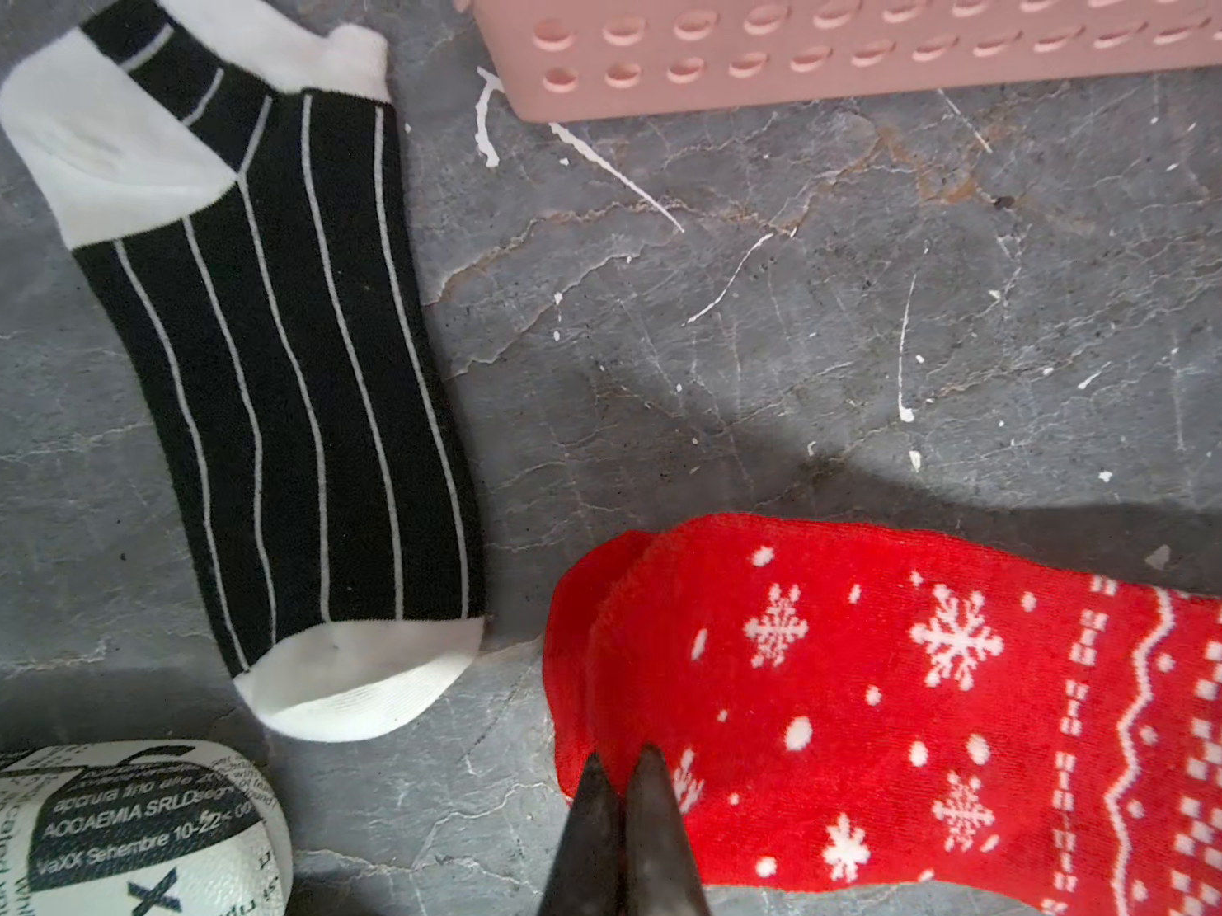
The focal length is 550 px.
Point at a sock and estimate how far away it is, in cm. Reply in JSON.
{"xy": [914, 706], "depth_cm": 14.2}
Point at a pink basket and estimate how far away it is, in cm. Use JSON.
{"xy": [622, 56], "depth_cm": 12.6}
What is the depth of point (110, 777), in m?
0.13
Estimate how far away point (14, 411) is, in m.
0.16
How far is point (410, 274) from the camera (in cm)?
15.2
